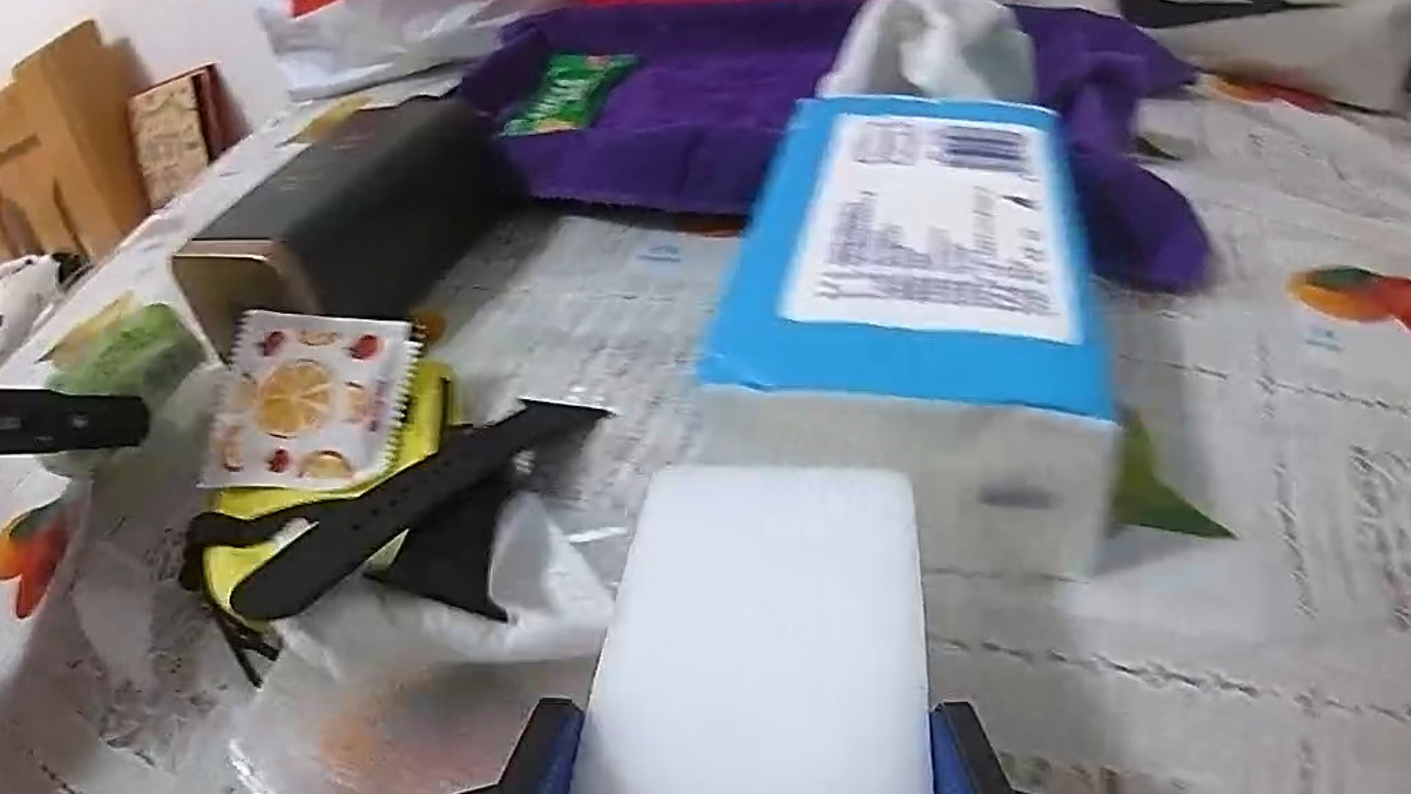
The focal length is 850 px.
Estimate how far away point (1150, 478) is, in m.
0.216
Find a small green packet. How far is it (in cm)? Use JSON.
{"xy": [581, 81], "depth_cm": 44.7}
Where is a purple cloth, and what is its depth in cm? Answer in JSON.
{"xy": [686, 131], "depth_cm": 30.0}
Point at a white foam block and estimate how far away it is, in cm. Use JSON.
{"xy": [748, 783], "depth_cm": 10.5}
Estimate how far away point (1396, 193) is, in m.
0.319
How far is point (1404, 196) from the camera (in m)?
0.317
